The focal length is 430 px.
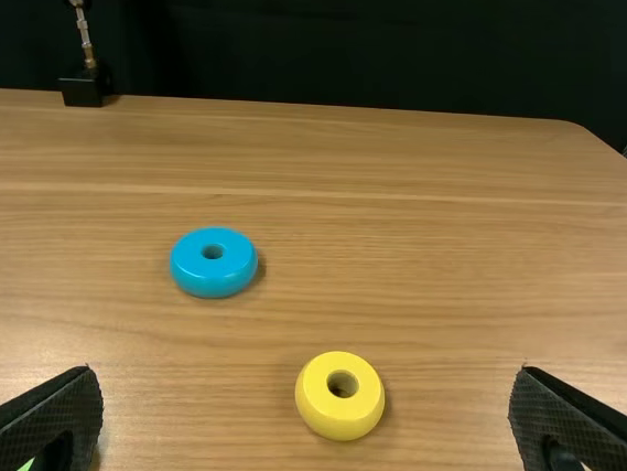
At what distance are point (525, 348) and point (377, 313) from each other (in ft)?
0.333

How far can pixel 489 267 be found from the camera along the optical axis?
35.6 centimetres

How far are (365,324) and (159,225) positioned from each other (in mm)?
190

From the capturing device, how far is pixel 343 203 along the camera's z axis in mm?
410

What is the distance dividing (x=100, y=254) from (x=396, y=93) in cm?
54.1

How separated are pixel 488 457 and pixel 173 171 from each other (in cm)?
35.8

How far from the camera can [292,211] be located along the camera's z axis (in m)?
0.392

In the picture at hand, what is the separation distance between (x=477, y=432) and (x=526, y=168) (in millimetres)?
363

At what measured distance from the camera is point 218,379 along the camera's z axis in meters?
0.250

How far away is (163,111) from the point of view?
0.537 meters

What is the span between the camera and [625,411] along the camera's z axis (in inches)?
10.24

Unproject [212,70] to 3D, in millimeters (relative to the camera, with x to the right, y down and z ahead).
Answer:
(-161, -264, 674)

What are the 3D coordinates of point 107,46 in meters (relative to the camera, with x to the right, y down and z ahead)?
(-0.320, -0.293, 0.651)

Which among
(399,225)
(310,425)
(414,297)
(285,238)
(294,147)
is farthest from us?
(294,147)

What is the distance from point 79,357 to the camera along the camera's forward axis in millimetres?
252

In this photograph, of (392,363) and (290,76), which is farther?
(290,76)

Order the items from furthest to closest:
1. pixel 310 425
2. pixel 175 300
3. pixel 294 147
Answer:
pixel 294 147
pixel 175 300
pixel 310 425

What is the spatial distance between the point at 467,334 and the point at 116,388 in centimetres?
22.6

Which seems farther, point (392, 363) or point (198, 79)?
point (198, 79)

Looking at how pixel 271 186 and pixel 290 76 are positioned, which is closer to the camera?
pixel 271 186

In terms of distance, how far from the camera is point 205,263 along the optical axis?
299 mm

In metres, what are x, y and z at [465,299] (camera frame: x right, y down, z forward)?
(0.114, 0.048, 0.323)

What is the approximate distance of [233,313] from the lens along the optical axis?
0.291 metres
